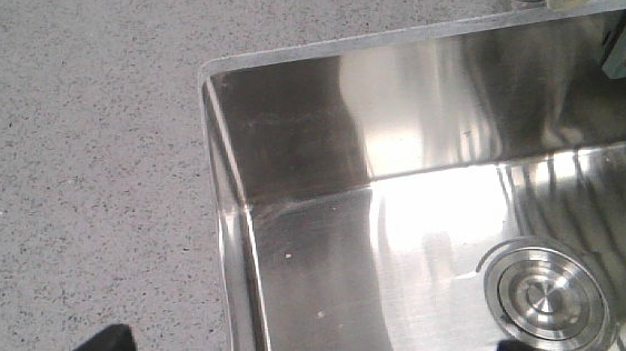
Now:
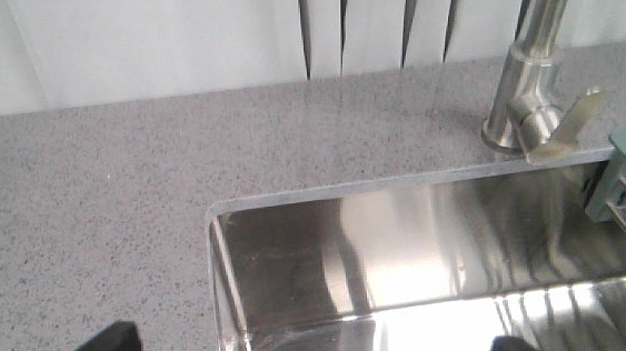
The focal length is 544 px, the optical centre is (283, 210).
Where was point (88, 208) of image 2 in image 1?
[71, 68]
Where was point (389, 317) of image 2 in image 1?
[389, 185]
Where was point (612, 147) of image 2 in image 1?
out of view
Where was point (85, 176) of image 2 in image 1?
[65, 34]
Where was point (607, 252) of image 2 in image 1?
[618, 114]
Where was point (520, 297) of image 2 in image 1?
[524, 163]
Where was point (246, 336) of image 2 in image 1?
[246, 206]
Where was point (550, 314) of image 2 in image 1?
[553, 180]
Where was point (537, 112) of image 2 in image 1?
out of view
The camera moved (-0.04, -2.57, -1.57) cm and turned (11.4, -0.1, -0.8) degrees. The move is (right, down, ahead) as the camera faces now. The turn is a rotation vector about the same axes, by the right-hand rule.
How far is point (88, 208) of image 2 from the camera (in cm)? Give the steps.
In image 1: (71, 68)
Lens distortion: small
Without the rotation = (71, 68) rotated by (-11.4, 0.1, 0.8) degrees = (80, 177)
Shift in y = 177 - 208 = -31 px
Pixels from centre = 177 - 210 = -33 px
Depth = (focal length * move down - pixels from centre * move ahead) / shift = (544 * (-2.57) - (-33) * (-1.57)) / (-31) = (-1398.08 - 51.81) / (-31) = -1449.89 / (-31) = 46.8 cm
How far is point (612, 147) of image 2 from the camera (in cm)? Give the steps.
In image 1: out of view, so can't triangulate
Estimated depth ~ 49.8 cm
